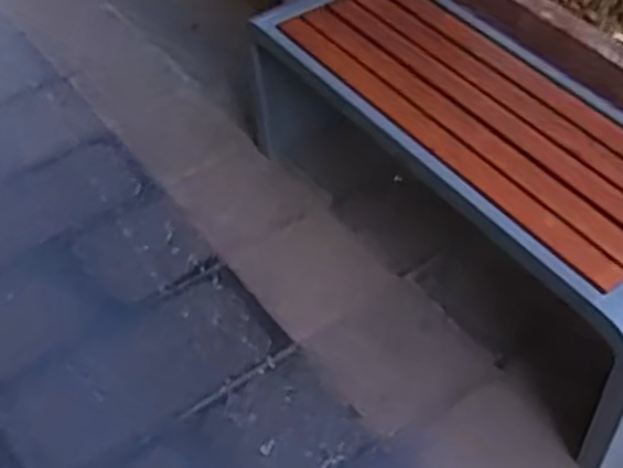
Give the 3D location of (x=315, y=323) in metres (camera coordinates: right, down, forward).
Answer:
(0.012, 0.198, 1.844)

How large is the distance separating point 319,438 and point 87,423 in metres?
0.481

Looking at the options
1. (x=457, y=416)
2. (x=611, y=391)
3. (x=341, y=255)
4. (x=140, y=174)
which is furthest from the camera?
(x=140, y=174)

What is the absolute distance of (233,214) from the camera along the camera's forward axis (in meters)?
2.067

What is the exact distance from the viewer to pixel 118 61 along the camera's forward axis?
2397 millimetres

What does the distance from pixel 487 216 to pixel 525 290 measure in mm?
370

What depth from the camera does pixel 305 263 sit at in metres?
1.958

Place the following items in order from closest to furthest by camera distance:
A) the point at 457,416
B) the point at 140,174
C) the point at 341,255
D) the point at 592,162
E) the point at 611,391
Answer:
1. the point at 611,391
2. the point at 592,162
3. the point at 457,416
4. the point at 341,255
5. the point at 140,174

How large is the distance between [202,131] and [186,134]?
0.135 feet

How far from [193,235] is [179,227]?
4.2 centimetres

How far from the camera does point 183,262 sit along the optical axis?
6.486 ft

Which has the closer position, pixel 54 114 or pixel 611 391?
pixel 611 391

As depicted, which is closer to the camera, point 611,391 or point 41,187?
point 611,391

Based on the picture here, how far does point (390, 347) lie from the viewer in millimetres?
1791

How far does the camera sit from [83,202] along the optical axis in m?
2.126

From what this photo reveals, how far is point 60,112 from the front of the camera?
7.585 feet

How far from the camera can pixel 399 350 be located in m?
1.782

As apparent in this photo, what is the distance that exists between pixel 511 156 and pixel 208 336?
756 mm

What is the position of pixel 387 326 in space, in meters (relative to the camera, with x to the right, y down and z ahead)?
(0.169, 0.203, 1.827)

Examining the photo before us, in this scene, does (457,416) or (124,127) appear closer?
(457,416)

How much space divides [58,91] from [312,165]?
76.4cm

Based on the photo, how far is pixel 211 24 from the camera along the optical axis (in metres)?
2.429

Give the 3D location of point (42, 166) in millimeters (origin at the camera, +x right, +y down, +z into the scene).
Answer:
(-696, -178, 2226)
